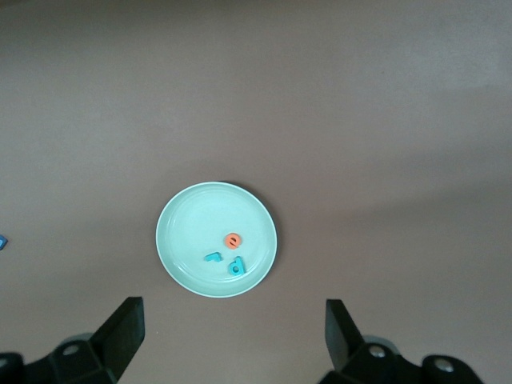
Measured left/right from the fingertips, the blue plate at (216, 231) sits 6 cm left.
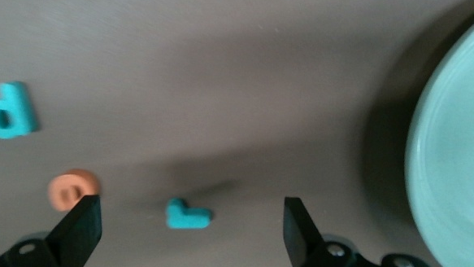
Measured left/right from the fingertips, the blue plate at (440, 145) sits 14 cm right.
